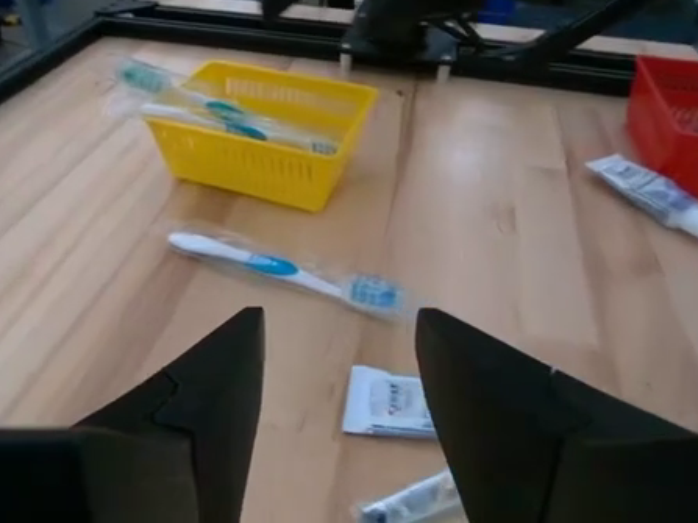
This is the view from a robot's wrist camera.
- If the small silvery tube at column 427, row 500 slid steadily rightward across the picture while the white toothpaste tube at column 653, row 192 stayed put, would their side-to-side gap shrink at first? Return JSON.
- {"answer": "yes"}
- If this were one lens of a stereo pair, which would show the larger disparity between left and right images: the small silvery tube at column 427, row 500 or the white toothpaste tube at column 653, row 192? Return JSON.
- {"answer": "the small silvery tube"}
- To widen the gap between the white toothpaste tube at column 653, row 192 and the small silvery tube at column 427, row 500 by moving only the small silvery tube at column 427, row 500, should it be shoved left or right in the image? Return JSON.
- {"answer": "left"}
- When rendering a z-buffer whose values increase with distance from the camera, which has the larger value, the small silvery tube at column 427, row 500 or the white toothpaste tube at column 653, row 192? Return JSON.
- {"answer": "the white toothpaste tube"}
